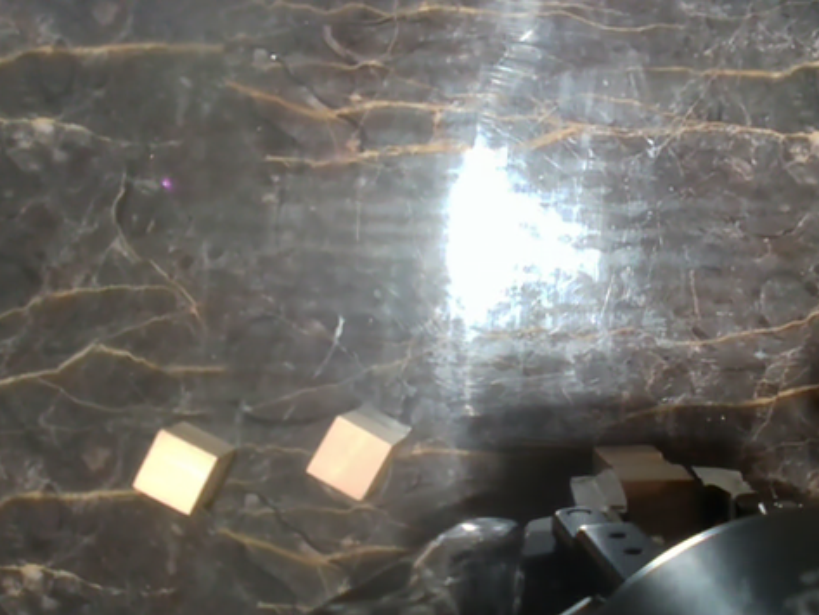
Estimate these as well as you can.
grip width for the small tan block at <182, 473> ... 2 cm.
